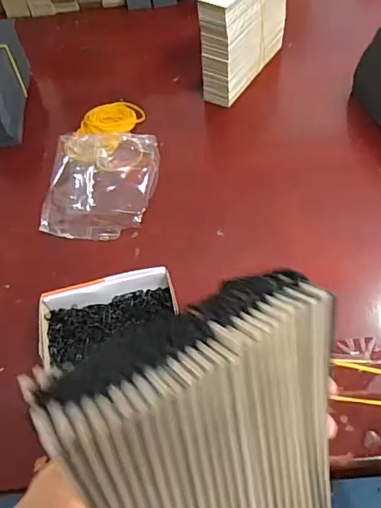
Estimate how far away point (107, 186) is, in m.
0.426
